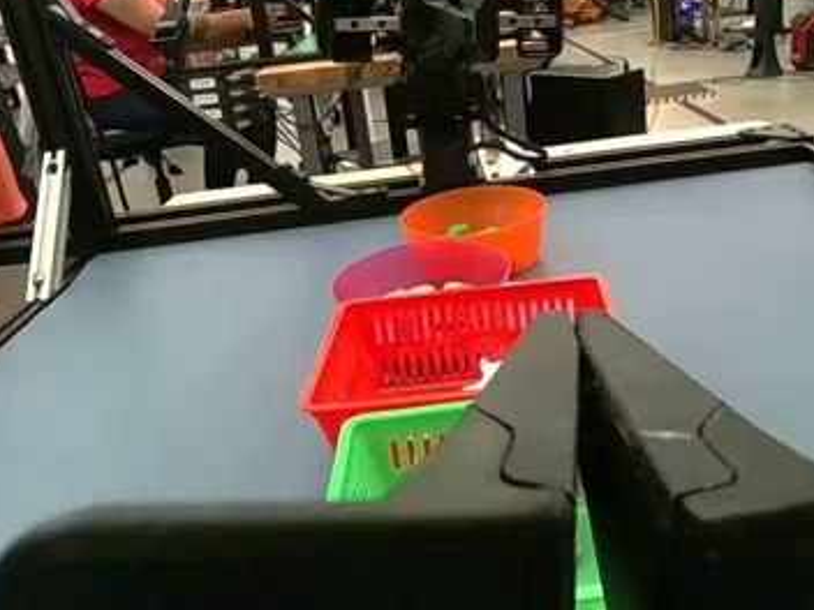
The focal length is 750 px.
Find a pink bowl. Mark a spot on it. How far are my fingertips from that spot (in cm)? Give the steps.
Where the fingertips would meet: at (572, 364), depth: about 10.9 cm
Pink bowl: at (403, 266), depth: about 53.4 cm
Forward = object depth - fingertip depth = 53.4 - 10.9 = 42.5 cm
Right of the fingertips: about -7.9 cm
Down from the fingertips: about 0.3 cm
Total distance = sqrt(forward^2 + right^2 + down^2) = sqrt(42.5^2 + (-7.9)^2 + 0.3^2) = 43.2 cm
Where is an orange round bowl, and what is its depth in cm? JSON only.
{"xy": [512, 232], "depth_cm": 55.5}
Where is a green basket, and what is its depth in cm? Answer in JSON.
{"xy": [389, 440], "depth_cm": 31.5}
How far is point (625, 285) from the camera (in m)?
0.538
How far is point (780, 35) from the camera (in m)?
4.918
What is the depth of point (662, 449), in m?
0.067
